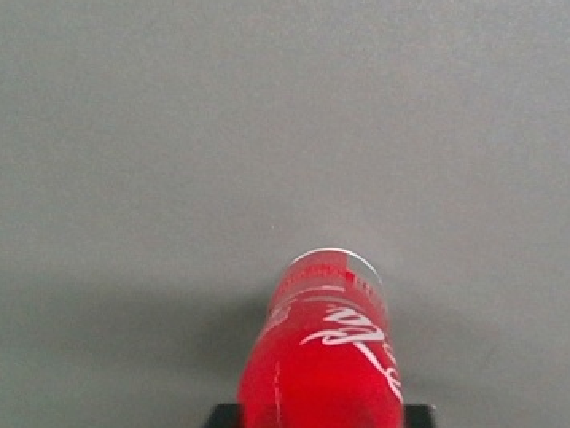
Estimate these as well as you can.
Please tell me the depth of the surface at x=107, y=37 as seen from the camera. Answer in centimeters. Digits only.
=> 28.0
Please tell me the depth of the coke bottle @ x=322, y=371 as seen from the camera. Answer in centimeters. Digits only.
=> 16.3
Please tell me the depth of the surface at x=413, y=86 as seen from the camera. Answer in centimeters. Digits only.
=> 27.2
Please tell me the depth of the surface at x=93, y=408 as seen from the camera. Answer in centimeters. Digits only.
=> 31.2
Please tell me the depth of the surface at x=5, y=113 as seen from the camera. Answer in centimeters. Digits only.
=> 29.0
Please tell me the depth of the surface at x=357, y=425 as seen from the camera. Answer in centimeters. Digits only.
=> 15.0
